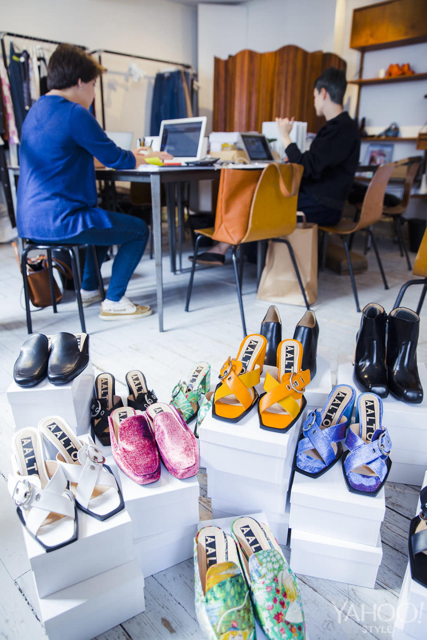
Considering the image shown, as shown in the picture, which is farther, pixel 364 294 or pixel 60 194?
pixel 364 294

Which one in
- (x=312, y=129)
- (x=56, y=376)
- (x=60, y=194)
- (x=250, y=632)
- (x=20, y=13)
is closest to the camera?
(x=250, y=632)

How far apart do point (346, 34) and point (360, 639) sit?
18.3 ft

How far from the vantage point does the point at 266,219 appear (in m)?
2.11

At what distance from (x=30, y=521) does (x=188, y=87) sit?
18.5 feet

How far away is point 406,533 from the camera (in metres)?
1.02

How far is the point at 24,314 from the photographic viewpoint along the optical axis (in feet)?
7.75

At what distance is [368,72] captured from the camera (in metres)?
4.73

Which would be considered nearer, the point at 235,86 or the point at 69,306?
the point at 69,306

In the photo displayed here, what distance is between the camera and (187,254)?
3740mm

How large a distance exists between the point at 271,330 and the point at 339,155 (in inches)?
65.8

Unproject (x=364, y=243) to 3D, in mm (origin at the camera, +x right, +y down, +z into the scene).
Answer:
(1512, -766, 4207)

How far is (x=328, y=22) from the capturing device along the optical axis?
457cm

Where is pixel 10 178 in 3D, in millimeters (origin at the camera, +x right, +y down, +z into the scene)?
(-1188, -830, 2471)

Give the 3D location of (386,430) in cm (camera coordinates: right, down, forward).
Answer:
(39, 25, 94)

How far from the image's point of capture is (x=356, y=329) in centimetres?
217

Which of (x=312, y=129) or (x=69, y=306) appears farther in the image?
(x=312, y=129)

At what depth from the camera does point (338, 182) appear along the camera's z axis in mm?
2617

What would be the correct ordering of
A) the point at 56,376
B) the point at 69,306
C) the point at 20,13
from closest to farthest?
the point at 56,376
the point at 69,306
the point at 20,13

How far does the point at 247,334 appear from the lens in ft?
6.86

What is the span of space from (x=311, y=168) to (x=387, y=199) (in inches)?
63.9

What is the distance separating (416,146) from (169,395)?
12.7 feet

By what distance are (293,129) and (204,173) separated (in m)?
1.25
